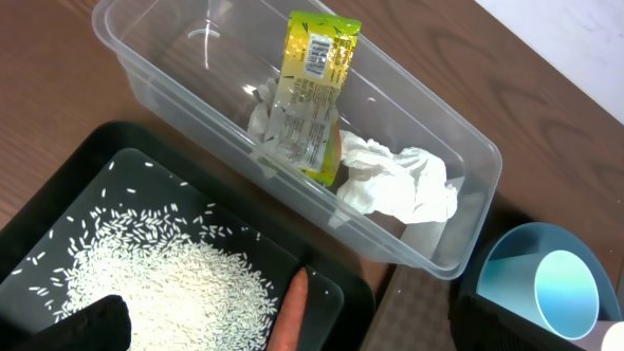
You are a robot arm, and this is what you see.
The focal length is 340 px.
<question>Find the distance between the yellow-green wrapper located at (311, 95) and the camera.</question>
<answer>0.273 m.</answer>
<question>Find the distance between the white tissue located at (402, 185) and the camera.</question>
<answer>0.307 m.</answer>
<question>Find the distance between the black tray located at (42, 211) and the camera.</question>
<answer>0.254 m.</answer>
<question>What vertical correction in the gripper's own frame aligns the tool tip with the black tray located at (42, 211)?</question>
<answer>Down by 0.054 m.</answer>
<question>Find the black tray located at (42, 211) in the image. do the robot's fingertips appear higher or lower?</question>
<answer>Lower.</answer>
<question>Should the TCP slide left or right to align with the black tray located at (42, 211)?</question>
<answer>Left.</answer>
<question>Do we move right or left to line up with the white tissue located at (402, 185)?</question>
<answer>Right.</answer>
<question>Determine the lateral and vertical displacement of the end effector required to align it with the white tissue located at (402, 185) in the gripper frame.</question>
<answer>Right by 0.102 m, then down by 0.059 m.</answer>
